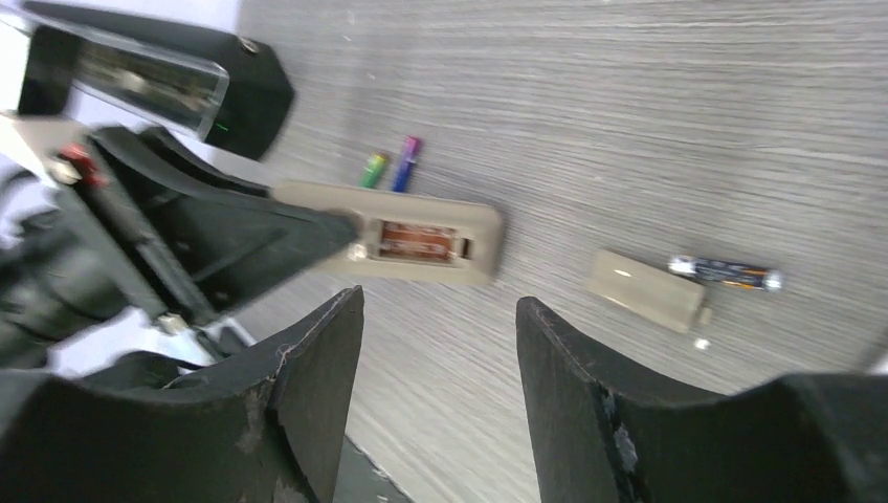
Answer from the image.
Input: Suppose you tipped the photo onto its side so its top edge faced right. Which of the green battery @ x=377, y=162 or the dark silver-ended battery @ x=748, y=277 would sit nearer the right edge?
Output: The green battery.
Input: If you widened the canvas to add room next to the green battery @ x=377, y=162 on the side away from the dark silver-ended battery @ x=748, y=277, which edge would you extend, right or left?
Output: Left.
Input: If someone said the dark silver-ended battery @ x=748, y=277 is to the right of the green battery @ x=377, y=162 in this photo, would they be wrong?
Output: No.
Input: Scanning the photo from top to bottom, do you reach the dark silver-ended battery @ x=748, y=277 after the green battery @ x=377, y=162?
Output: Yes.
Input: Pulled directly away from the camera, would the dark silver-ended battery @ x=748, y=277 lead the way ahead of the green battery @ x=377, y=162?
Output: No.
